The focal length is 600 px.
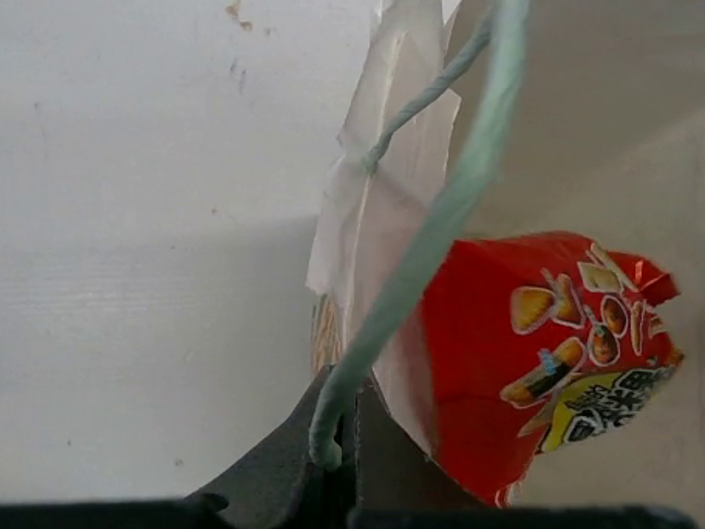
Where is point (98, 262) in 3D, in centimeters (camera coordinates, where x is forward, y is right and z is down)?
(37.0, -15.3, -0.1)

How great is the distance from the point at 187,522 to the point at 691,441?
0.691ft

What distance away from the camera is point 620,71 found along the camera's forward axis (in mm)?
195

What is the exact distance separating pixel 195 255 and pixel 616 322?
0.887 ft

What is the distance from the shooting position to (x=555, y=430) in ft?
0.59

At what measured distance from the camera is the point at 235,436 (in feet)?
1.20

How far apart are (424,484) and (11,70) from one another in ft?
1.32

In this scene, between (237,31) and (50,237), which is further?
(237,31)

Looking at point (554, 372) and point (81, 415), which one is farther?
point (81, 415)

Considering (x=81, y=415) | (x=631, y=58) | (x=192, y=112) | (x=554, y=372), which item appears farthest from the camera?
(x=192, y=112)

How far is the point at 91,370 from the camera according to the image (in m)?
0.36

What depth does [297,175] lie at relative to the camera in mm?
405

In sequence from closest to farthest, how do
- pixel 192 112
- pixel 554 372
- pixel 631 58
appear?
pixel 554 372 → pixel 631 58 → pixel 192 112

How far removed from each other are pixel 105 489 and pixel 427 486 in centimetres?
32.1

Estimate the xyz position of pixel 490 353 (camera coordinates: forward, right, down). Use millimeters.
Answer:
(165, 38, 25)

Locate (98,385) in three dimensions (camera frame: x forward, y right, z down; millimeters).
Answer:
(357, -148, 71)

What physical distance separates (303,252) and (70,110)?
0.558 ft

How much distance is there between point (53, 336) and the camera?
357 mm

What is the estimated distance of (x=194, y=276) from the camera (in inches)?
14.93

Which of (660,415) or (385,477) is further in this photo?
(660,415)

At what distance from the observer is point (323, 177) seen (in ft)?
1.34

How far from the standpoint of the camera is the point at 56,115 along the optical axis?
38.2 centimetres

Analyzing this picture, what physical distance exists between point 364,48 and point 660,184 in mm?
270
